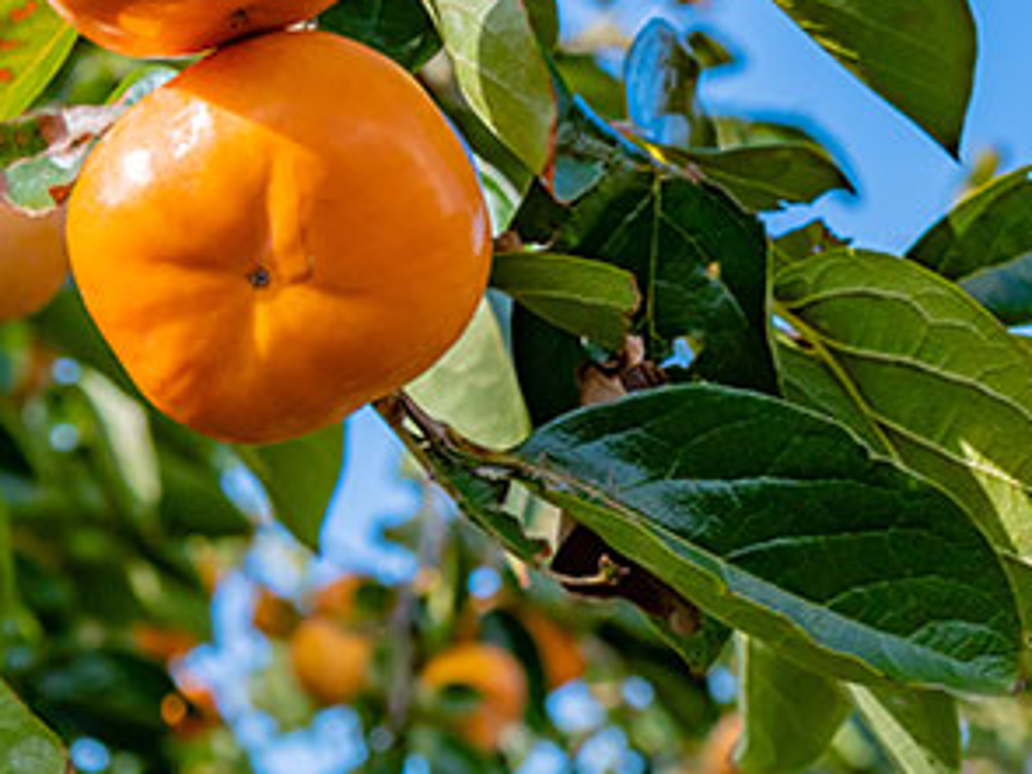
Q1. Along the viewing direction, how far away is the green leaf at pixel (1012, 488) (mm)?
A1. about 580 millimeters

Q2. How far away from the viewer does the spot at (239, 47) sit (mm)?
A2. about 516 millimeters

Q3. How much farther away does the spot at (697, 355) sit than the spot at (271, 194) (mm)?
A3. about 77 millimeters

